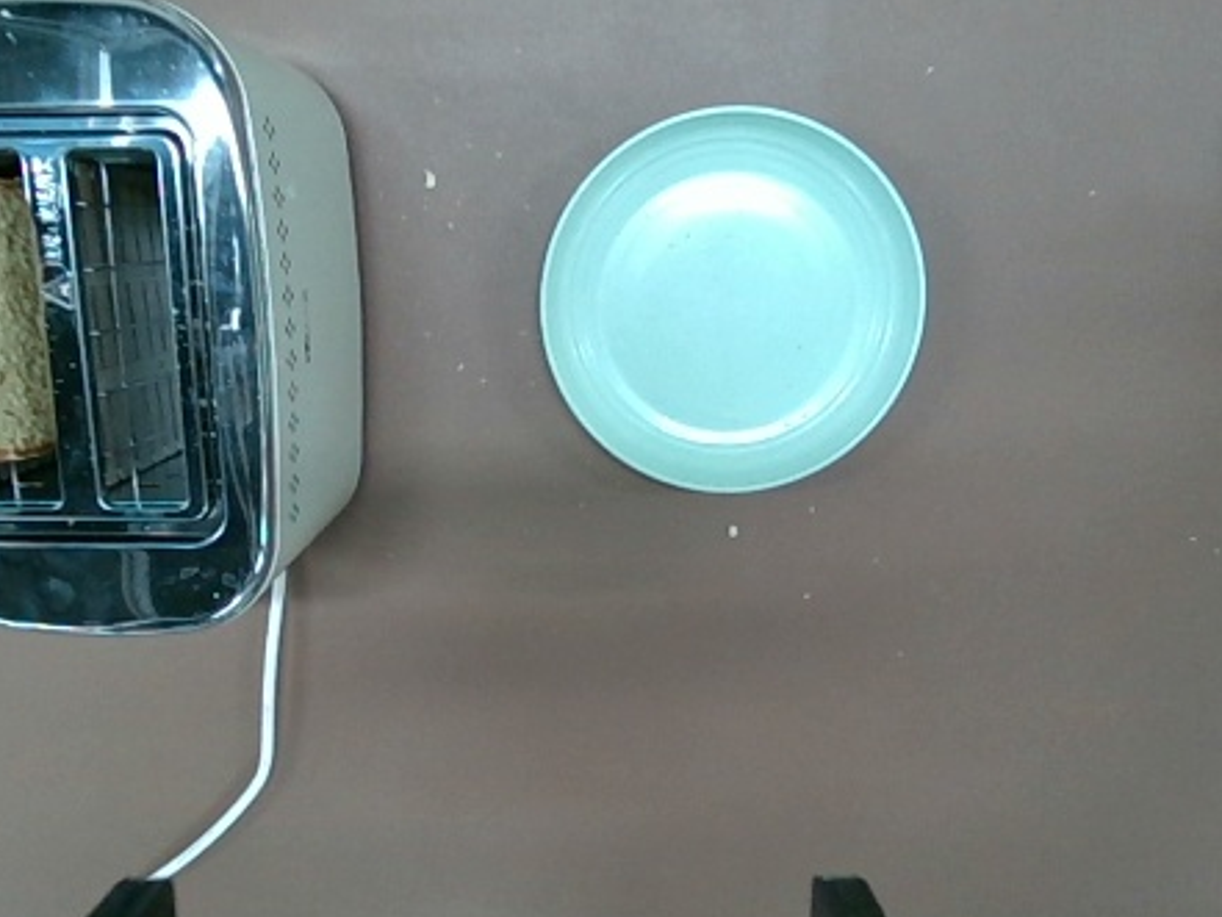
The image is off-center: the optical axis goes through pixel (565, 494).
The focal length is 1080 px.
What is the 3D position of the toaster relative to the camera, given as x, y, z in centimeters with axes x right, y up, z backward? (-14.4, 12.3, -39.6)
